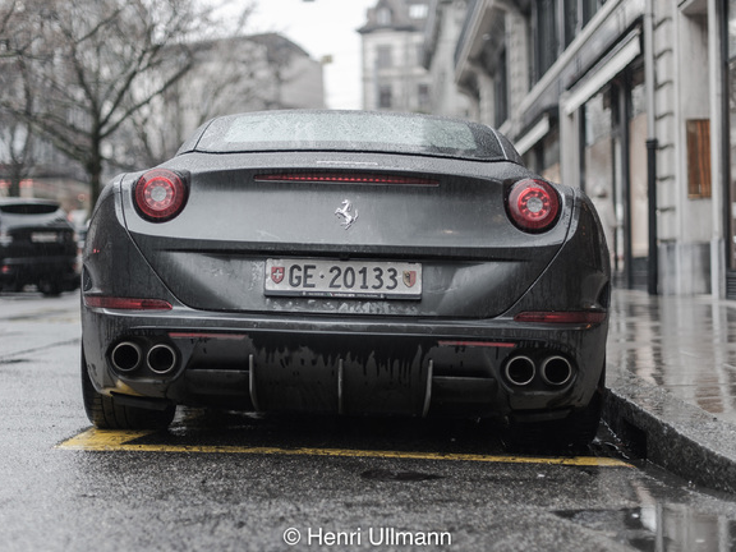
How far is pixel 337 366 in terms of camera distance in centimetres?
352

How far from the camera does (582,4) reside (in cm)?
1948

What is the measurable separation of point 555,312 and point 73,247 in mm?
17046

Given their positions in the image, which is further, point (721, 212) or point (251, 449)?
point (721, 212)

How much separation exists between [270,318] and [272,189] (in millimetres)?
468

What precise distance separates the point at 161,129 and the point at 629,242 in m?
27.4

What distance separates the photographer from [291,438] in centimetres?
414

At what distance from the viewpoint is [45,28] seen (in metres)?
23.2

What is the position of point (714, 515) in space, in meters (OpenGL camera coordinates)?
(1.00, -0.69, -2.97)

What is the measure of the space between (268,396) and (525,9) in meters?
24.1

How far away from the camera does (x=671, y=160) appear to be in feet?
45.5

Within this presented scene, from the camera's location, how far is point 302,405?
12.0ft

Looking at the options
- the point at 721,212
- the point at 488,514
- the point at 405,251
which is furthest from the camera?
the point at 721,212

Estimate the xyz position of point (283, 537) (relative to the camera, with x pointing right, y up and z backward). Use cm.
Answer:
(-22, -67, -266)

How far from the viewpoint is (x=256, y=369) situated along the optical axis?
3.54 meters

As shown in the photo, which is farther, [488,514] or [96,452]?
[96,452]

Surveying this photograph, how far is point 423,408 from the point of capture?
3.63 metres

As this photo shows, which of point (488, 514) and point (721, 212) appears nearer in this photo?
point (488, 514)

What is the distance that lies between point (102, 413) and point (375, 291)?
1.35 meters

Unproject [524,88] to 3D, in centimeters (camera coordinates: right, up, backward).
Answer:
(415, 496, -2736)

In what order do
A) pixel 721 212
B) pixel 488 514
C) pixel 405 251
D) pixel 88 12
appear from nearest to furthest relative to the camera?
pixel 488 514 < pixel 405 251 < pixel 721 212 < pixel 88 12

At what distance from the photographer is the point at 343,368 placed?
3.52 m

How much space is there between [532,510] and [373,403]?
2.61 feet
